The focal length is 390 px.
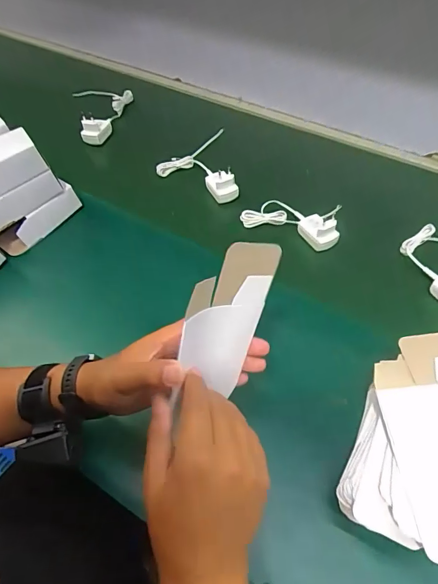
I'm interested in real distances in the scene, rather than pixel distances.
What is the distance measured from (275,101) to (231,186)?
0.424 meters

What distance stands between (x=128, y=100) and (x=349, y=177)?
541 mm

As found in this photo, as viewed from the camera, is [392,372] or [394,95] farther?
[394,95]

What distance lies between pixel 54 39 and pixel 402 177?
1025 millimetres

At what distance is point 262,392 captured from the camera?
48.4 centimetres

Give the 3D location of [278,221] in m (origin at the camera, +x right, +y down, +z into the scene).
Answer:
(0.100, -0.118, 0.649)

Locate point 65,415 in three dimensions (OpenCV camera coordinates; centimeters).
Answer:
(-14.9, 12.0, 37.4)

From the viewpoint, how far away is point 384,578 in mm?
361

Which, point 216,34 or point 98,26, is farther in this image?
point 98,26

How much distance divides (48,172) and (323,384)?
1.661 feet

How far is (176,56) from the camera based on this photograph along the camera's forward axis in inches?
35.34

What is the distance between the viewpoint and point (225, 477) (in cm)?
25.5

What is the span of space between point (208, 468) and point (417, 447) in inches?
8.67

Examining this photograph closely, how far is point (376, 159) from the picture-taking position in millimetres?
805

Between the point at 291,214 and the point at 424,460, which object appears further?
the point at 291,214

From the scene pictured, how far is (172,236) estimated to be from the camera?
0.673 m

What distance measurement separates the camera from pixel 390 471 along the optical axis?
1.160 ft

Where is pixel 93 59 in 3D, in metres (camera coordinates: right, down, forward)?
(-0.341, -0.635, 1.054)

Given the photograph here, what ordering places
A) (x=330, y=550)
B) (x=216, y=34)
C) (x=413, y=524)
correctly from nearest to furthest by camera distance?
(x=413, y=524)
(x=330, y=550)
(x=216, y=34)

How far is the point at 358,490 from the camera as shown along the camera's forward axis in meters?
0.358

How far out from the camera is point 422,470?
0.348 meters

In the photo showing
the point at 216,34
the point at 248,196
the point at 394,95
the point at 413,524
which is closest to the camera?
the point at 413,524

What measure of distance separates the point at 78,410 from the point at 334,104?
950 millimetres
